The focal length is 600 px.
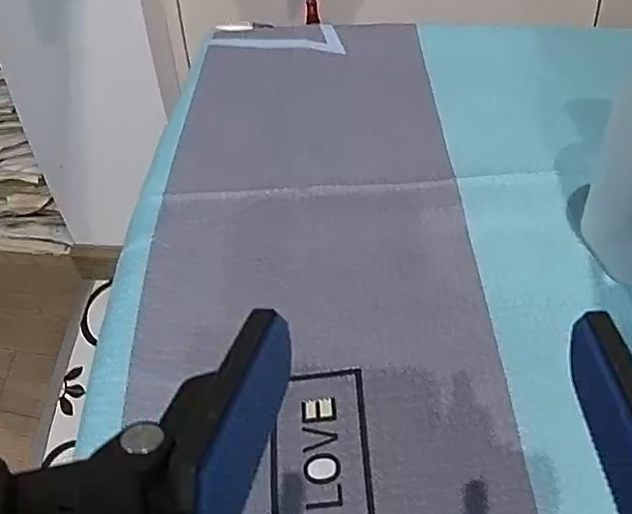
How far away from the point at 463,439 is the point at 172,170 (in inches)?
8.83

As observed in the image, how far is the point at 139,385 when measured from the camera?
0.843 ft

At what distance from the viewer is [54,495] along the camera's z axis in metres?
0.080

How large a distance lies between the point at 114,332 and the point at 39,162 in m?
0.634

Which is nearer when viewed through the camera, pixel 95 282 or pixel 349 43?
pixel 349 43

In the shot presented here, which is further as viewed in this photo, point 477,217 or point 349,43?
point 349,43

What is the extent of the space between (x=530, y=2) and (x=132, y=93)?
0.503 metres

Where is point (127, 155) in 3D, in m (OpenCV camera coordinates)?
(-0.262, -0.130, 0.778)

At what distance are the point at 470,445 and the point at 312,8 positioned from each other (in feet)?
1.494

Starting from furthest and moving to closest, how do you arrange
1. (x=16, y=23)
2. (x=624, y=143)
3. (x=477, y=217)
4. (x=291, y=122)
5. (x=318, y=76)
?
1. (x=16, y=23)
2. (x=318, y=76)
3. (x=291, y=122)
4. (x=477, y=217)
5. (x=624, y=143)

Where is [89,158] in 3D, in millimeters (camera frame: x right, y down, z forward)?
(-323, -127, 787)

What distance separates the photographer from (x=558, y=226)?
299 mm

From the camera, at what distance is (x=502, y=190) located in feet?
1.046

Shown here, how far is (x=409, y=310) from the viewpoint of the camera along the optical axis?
27.4 cm

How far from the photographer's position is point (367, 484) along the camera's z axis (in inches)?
8.71

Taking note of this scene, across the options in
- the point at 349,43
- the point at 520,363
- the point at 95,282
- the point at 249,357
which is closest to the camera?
the point at 249,357

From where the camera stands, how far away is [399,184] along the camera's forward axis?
32.9 centimetres

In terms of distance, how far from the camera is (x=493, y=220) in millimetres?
306

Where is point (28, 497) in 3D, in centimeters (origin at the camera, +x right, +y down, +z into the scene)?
(-4.6, 3.8, 8.0)

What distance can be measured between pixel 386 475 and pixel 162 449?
0.159 meters

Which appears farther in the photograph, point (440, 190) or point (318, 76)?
point (318, 76)

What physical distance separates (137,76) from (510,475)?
2.058ft

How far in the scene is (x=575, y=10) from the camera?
0.624 metres
